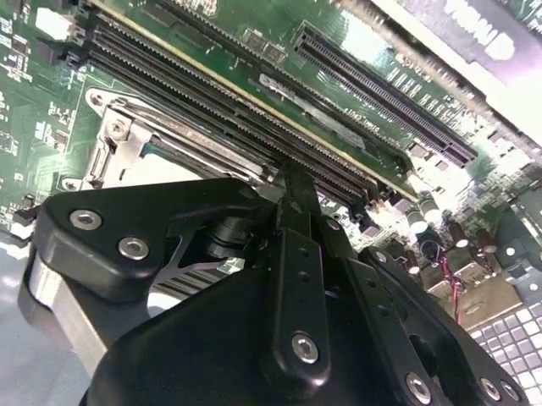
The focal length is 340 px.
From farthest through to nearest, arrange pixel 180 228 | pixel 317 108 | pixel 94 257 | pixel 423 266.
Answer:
pixel 423 266 → pixel 317 108 → pixel 180 228 → pixel 94 257

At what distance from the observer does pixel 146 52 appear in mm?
129

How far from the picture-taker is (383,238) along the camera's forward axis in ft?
0.61

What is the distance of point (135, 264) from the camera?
2.68 inches

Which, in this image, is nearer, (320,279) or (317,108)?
(320,279)

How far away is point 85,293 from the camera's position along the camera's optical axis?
0.223 feet

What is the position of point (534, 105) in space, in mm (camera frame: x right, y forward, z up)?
(52, 65, 19)

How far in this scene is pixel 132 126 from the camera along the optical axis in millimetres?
146

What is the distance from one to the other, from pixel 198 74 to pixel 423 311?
118 mm

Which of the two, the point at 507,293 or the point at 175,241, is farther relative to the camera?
the point at 507,293

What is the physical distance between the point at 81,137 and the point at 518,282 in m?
0.22

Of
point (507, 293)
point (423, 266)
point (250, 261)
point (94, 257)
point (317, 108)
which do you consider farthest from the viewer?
point (423, 266)

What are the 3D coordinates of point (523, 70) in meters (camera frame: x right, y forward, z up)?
(0.047, 0.061, 0.024)

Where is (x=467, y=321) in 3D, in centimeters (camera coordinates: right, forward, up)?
(10.6, 17.8, -6.5)

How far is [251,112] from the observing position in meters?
0.14

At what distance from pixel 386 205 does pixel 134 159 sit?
0.12 meters

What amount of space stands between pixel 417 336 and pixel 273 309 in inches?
2.06

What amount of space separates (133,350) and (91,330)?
1.3 cm

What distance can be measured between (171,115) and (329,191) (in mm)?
82

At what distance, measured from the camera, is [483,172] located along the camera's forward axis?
157mm

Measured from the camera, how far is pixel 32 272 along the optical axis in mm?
73

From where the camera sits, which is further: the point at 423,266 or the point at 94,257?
the point at 423,266

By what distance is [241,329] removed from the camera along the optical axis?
0.226 ft
